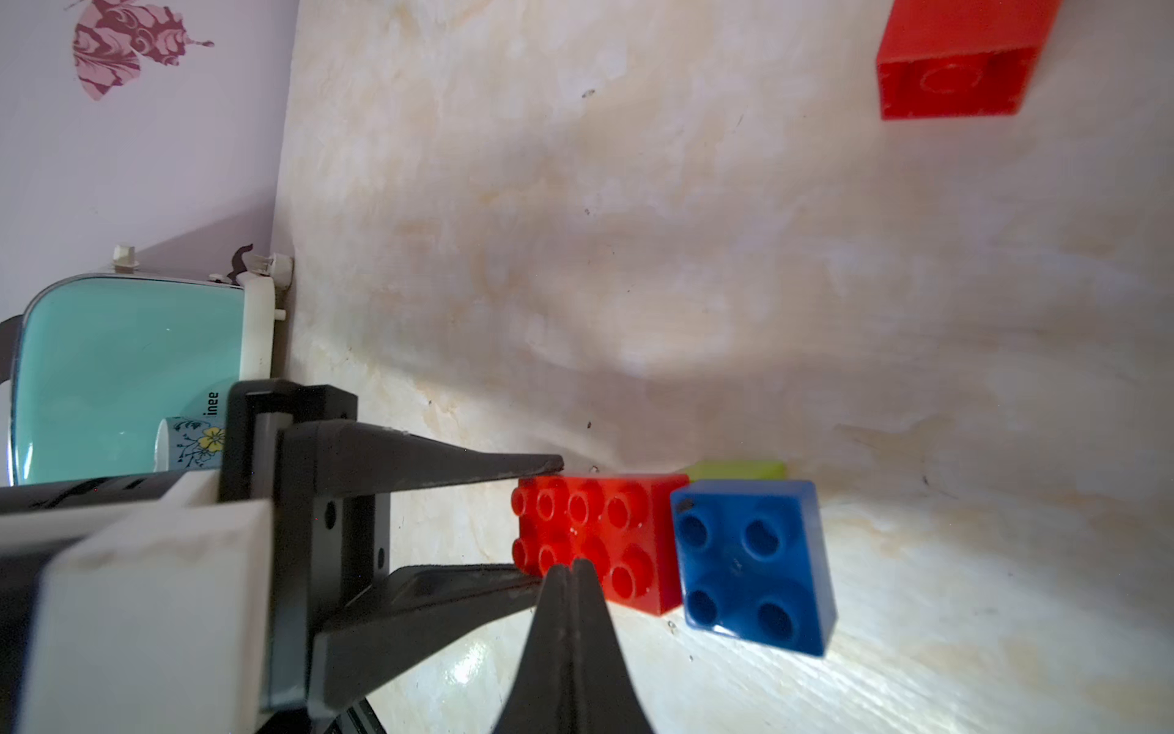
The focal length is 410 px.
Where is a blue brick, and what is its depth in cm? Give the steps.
Position in the image: (752, 554)
Edges: (682, 578), (826, 559)
Size in the image = sqrt((826 - 682)**2 + (578 - 559)**2) = 145 px
Actual size ~ 3.3 cm
Depth = focal length * actual size / size in the image = 410 * 3.3 / 145 = 9.3 cm
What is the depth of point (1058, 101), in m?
0.110
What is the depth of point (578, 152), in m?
0.218
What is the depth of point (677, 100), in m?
0.182
